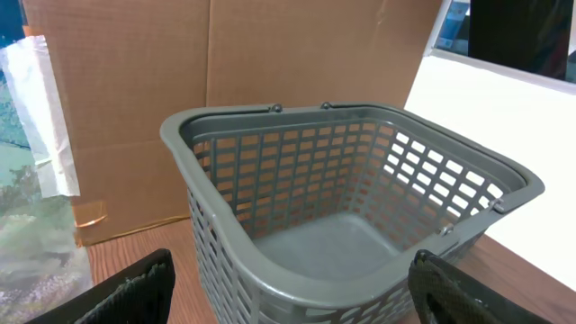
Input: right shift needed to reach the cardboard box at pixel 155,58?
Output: No
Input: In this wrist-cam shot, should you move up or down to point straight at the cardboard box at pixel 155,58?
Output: Should be up.
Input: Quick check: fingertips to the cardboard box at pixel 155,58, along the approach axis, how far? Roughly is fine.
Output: Close to 0.36 meters.
